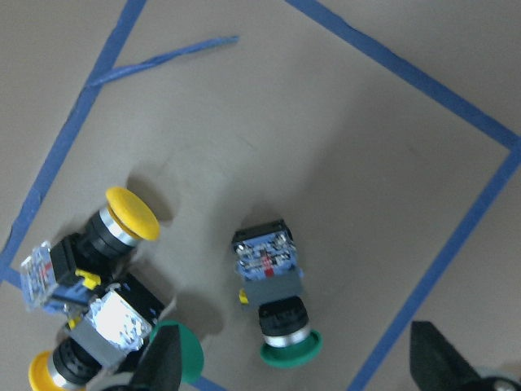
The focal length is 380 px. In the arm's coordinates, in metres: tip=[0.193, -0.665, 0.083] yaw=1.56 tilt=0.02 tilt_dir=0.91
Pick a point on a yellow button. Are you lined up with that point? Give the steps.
Yellow button: at (131, 212)
Where the gripper would land: (283, 284)
Offset right in the image ≈ -0.083 m
Offset up in the image ≈ 0.045 m
Image right, in the arm's axes = (cos(yaw), sin(yaw)) = (cos(1.56), sin(1.56)) = (0.011, 1.000)
Image up, in the arm's axes = (-sin(yaw), cos(yaw)) = (-1.000, 0.011)
Move = offset right × image right + offset up × image up = -0.083 × (0.011, 1.000) + 0.045 × (-1.000, 0.011) = (-0.046, -0.083) m
Target = tip + move = (0.193, -0.665) + (-0.046, -0.083) = (0.147, -0.748) m
Length of the move = √((-0.046)² + (-0.083)²) = 0.095 m
Lined up (within 0.02 m)? 0.095 ≥ 0.02, so no
